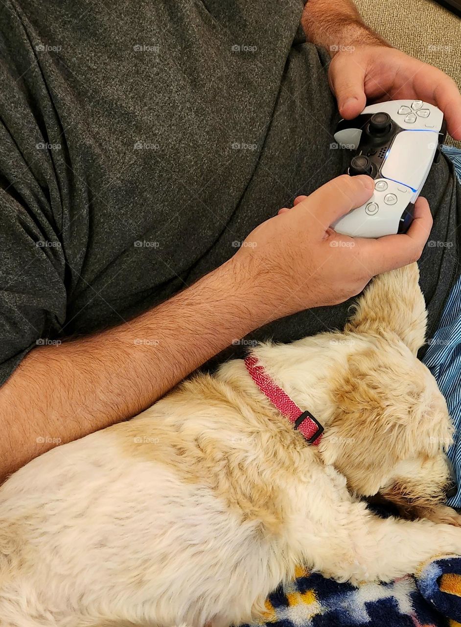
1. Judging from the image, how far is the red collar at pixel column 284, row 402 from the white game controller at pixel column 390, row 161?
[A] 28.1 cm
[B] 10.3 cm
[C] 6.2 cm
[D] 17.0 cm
A
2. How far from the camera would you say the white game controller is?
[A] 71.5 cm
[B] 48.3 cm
A
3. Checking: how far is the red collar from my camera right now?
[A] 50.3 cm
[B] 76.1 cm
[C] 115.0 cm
B
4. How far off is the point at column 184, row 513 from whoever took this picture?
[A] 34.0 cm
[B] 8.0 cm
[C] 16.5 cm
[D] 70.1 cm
D
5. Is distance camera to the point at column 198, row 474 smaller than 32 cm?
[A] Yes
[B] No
B
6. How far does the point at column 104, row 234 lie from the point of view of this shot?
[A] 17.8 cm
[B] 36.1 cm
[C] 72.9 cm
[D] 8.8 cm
C
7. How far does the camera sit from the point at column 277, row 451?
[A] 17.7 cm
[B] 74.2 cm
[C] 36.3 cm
B
